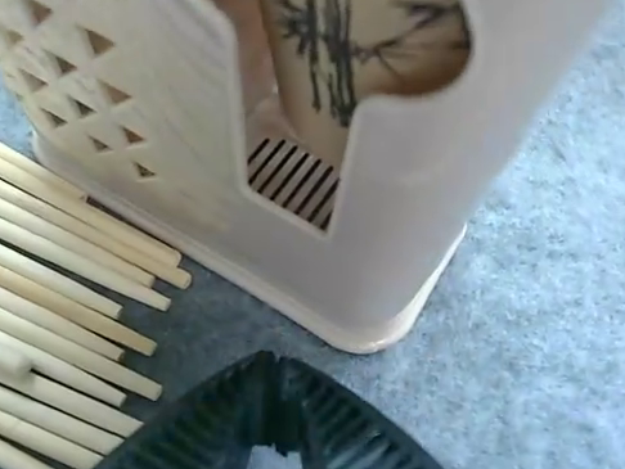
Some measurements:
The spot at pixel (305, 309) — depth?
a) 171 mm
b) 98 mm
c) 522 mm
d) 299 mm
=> a)
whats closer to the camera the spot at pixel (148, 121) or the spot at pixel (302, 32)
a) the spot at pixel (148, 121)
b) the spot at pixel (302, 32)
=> b)
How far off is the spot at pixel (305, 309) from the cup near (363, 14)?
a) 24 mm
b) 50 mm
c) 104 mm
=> c)
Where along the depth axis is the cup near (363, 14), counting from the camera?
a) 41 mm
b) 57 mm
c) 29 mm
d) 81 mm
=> d)
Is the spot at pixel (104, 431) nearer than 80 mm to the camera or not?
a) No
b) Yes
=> a)
